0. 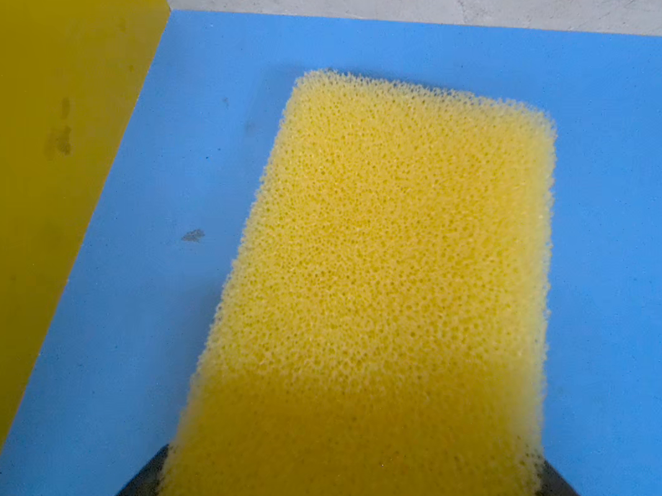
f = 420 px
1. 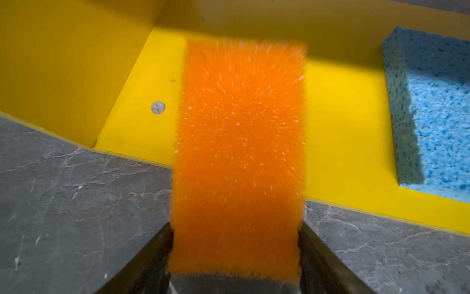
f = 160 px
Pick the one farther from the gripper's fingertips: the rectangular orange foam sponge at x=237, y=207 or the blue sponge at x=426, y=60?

the blue sponge

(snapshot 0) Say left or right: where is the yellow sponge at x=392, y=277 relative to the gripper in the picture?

right

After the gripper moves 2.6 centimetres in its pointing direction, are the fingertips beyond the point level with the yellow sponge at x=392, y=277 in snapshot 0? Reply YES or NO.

YES

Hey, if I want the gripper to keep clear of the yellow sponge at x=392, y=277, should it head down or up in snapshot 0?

down

